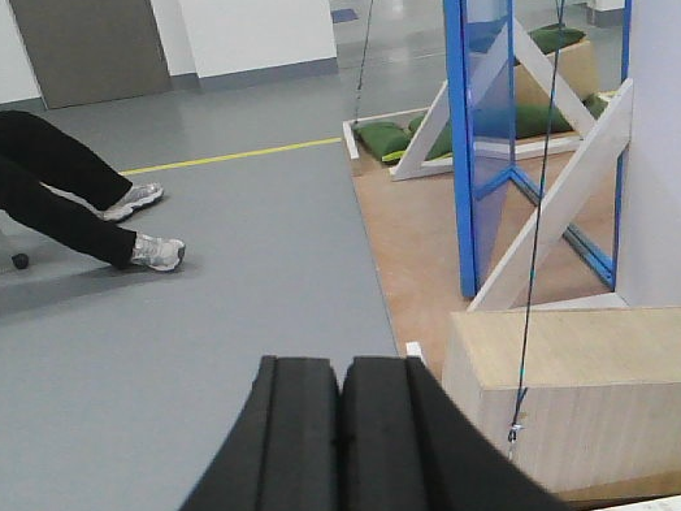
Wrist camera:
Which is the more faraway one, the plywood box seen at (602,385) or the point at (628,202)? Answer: the point at (628,202)
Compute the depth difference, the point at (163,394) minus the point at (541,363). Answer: around 0.61 m
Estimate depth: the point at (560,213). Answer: around 1.50 m
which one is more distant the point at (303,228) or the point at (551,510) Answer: the point at (303,228)
